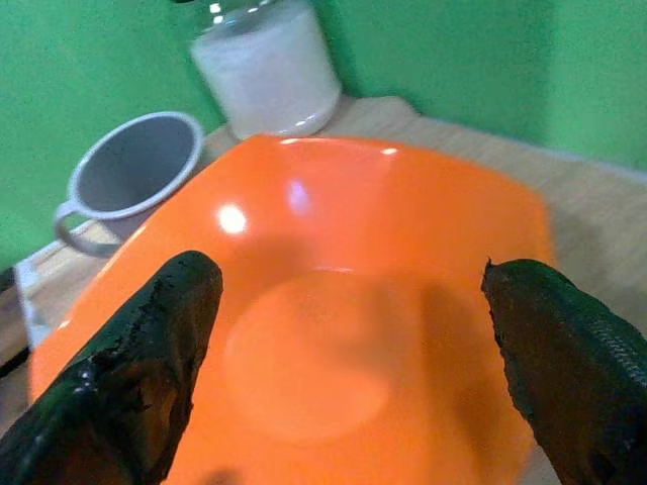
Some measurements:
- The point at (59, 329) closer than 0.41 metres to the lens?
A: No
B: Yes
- B
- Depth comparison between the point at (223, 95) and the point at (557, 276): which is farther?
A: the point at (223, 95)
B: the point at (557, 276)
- A
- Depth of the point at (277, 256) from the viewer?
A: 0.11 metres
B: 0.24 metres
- B
